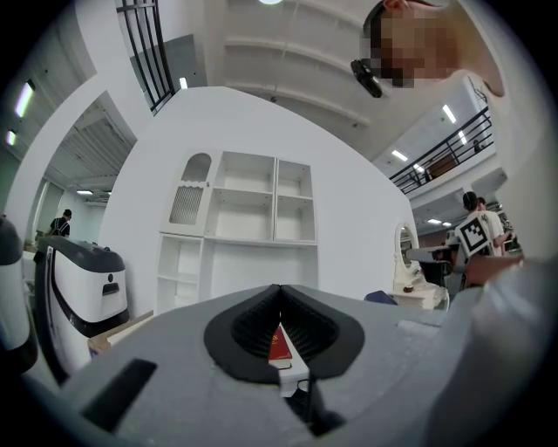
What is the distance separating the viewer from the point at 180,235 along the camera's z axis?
65.4 centimetres

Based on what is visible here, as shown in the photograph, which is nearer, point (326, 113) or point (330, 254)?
point (330, 254)

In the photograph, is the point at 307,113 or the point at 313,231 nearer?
the point at 313,231

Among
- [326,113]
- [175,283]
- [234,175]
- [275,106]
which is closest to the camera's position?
[175,283]

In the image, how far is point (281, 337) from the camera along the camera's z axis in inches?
18.75

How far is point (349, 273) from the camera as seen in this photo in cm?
109.1

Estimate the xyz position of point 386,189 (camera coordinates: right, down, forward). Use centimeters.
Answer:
(157.9, -48.0, 159.9)

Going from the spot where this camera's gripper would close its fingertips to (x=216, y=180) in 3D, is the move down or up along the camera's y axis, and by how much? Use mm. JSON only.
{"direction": "up", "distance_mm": 330}

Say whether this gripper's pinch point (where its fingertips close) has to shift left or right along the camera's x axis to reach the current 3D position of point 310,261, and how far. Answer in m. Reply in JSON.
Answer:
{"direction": "right", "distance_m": 0.211}

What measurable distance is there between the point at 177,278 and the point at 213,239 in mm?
306

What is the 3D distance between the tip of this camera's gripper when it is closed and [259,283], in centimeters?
90.8

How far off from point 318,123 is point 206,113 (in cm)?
451.5

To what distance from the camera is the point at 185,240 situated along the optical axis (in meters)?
0.762

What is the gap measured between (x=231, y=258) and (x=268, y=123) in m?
1.542

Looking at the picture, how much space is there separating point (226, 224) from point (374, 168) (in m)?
2.123

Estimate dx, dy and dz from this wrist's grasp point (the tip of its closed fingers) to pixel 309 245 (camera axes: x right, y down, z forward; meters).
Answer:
(0.194, 0.106, 0.739)

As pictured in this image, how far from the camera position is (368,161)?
166.0 cm

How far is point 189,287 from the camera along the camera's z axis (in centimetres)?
78.2

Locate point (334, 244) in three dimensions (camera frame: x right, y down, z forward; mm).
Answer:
(497, 203, 1132)

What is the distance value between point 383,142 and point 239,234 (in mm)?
6222

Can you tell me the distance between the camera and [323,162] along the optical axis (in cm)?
138.1

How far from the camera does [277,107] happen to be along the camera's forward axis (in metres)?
1.543

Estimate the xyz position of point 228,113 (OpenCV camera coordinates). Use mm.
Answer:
(-622, -1340, 1297)

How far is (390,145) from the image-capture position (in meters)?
3.750

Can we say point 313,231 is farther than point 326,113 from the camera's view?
No

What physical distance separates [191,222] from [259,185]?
0.629 metres

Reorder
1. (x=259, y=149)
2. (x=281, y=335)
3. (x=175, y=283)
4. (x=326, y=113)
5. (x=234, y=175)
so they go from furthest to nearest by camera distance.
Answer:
(x=326, y=113) → (x=259, y=149) → (x=234, y=175) → (x=175, y=283) → (x=281, y=335)
